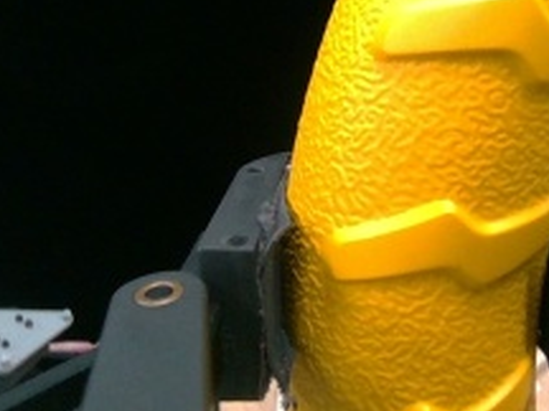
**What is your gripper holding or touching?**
It is touching a yellow object with a bumpy, textured surface and raised zigzag bands.

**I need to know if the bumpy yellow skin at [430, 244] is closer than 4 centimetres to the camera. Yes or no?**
no

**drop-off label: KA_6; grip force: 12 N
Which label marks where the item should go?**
The item should go to the place labelled KA_6.

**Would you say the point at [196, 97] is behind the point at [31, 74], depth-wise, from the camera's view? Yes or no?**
yes

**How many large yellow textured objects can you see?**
There is one large yellow textured object.

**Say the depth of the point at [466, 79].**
roughly 6.1 centimetres

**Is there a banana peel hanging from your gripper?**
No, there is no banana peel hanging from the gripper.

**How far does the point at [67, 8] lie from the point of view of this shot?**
roughly 110.6 centimetres

